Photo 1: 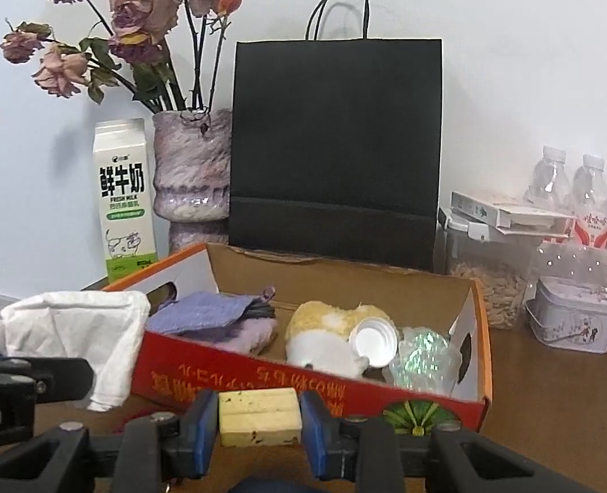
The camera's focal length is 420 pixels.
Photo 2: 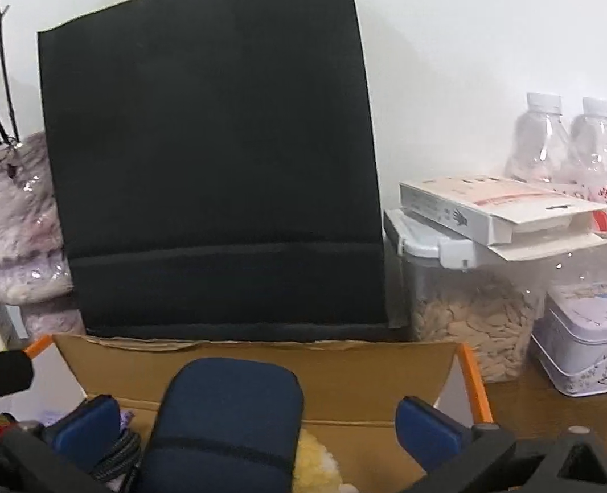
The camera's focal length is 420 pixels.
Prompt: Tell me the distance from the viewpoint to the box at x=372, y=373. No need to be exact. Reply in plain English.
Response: Estimated at 0.26 m.

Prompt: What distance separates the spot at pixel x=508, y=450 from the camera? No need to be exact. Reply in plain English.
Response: About 0.07 m from the camera.

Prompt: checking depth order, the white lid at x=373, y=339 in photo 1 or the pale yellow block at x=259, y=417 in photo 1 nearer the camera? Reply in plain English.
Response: Looks like the pale yellow block.

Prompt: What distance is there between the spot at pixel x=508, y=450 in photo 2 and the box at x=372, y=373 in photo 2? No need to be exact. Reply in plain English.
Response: Somewhere around 0.19 m.

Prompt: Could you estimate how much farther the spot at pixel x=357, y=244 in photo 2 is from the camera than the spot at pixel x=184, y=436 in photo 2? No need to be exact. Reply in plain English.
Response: The spot at pixel x=357, y=244 in photo 2 sits 0.11 m further back.

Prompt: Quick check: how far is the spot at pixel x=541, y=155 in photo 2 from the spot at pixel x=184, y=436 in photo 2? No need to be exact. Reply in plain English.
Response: Close to 0.36 m.

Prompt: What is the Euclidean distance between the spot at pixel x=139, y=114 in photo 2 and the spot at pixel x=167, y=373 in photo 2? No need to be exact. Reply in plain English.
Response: They're about 0.19 m apart.

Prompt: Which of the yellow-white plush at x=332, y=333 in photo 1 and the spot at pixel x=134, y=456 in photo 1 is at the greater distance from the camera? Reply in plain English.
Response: The yellow-white plush at x=332, y=333 in photo 1 sits farther back.

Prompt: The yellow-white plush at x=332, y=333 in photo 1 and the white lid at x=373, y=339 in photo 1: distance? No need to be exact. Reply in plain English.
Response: Just about 0.03 m.

